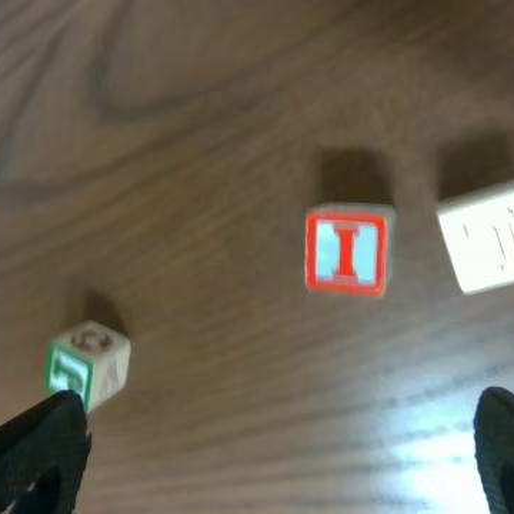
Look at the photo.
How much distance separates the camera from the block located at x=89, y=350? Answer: Estimated at 23.6 cm.
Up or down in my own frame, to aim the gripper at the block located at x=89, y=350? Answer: Go down.
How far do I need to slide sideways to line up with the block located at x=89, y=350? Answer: 9.5 cm to the left or so.
